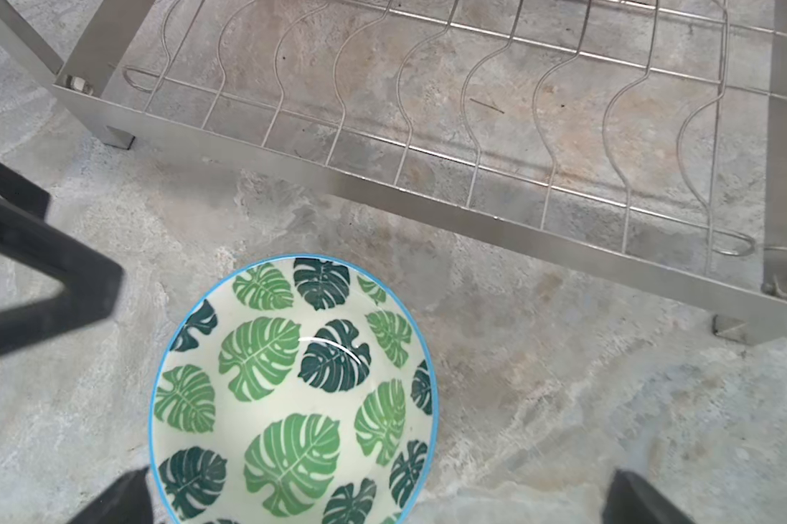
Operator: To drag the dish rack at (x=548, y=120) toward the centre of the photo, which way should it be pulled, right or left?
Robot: Left.
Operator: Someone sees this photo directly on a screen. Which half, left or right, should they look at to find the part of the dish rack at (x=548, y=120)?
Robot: Right.
